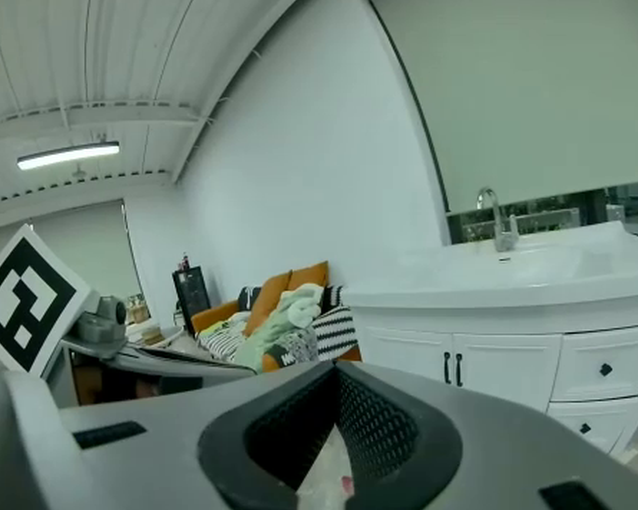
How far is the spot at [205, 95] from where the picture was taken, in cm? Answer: approx. 203.2 centimetres
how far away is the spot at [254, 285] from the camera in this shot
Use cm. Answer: approx. 230.6 centimetres
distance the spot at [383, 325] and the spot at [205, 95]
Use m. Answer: approx. 2.927 metres
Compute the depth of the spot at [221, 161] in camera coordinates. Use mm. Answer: approx. 2307 millimetres
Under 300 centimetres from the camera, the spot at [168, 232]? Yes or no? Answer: no
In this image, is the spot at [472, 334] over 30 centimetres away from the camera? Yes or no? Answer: yes
